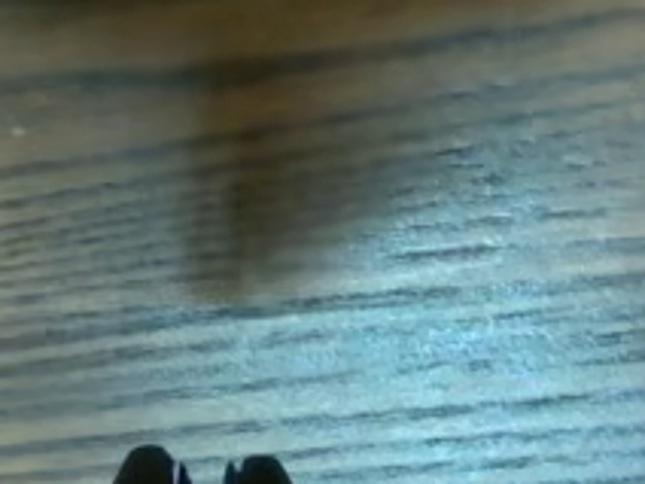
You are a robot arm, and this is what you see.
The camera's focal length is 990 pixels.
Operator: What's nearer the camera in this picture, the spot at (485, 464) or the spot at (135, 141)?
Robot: the spot at (135, 141)
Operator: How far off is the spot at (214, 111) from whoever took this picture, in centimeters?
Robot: 10.1 centimetres
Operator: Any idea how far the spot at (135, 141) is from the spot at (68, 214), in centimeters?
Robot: 1.2 centimetres
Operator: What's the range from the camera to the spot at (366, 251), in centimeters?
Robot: 10.8 centimetres
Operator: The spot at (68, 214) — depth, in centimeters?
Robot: 10.7 centimetres
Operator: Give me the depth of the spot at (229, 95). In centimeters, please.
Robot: 10.0 centimetres
